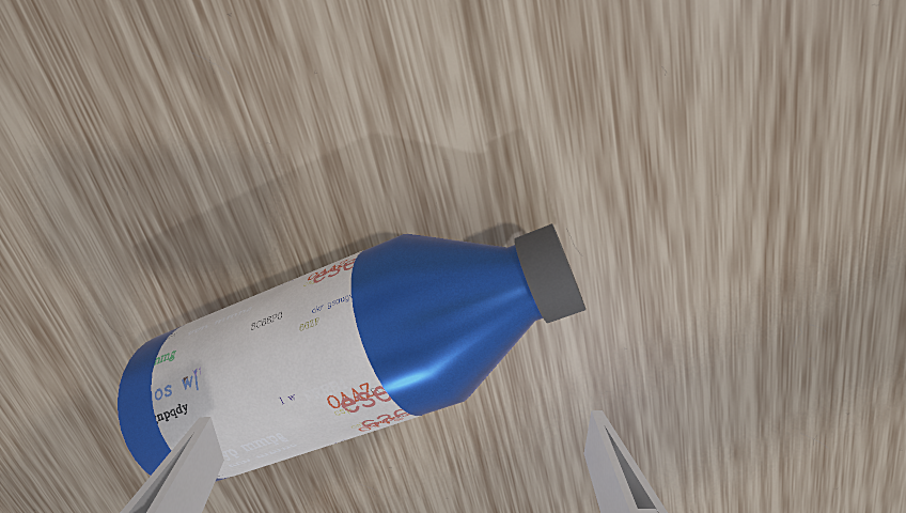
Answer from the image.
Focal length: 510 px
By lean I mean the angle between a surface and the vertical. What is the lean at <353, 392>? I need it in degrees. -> 90
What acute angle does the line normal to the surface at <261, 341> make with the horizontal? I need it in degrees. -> 41
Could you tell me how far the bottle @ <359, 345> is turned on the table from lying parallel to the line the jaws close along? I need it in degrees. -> 24
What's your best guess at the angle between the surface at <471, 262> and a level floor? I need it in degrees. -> 68
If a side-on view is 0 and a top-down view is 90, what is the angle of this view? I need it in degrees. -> 66
